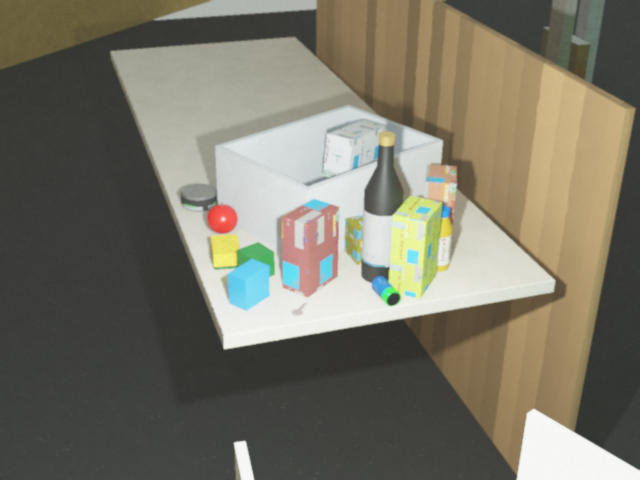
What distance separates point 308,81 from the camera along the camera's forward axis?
9.368 feet

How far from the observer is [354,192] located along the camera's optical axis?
1.834m

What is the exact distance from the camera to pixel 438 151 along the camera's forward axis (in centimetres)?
197.8

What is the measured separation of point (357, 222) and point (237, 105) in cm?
96.1

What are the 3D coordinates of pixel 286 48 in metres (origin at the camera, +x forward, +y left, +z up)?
(3.176, 0.119, 0.681)

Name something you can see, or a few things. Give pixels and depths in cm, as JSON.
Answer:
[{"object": "bottle", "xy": [380, 211], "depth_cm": 168.2}]

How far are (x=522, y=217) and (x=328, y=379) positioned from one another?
834mm

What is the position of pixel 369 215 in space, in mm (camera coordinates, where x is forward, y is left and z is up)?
(1698, -94, 47)

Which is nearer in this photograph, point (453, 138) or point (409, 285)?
point (409, 285)

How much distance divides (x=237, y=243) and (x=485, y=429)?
0.972 meters

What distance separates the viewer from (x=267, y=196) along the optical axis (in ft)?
6.046

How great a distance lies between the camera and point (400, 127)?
2.042 metres

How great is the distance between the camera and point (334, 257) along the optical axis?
5.734 ft

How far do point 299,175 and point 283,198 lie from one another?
0.328 meters

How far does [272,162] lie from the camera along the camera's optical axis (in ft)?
6.715

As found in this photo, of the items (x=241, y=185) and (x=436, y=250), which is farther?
(x=241, y=185)

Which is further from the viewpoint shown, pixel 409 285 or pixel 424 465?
pixel 424 465

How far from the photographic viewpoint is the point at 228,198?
6.420ft
